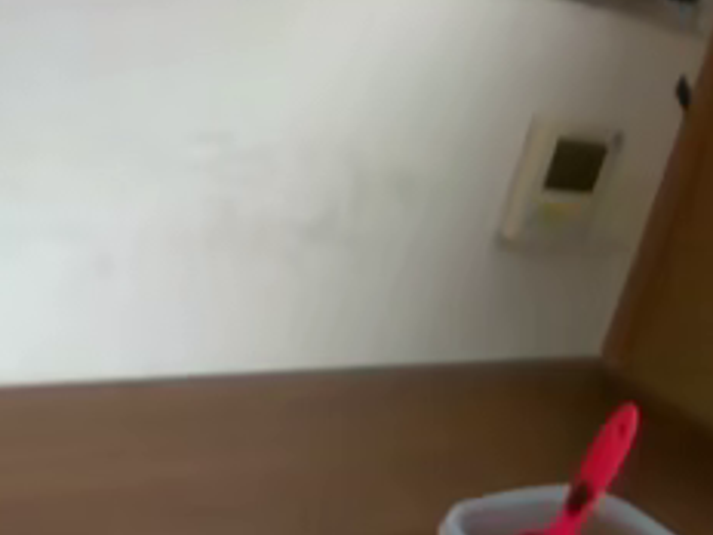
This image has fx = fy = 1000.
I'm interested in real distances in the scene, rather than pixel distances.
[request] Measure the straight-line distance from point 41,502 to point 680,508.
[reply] It's about 54 centimeters.
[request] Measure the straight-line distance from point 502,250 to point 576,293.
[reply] It's about 15 centimeters.
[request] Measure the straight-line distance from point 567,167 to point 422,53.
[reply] It's about 24 centimeters.
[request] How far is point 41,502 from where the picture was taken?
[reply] That's 60 centimeters.
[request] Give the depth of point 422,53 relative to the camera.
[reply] Looks like 86 centimeters.
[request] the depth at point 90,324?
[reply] Its depth is about 76 centimeters.
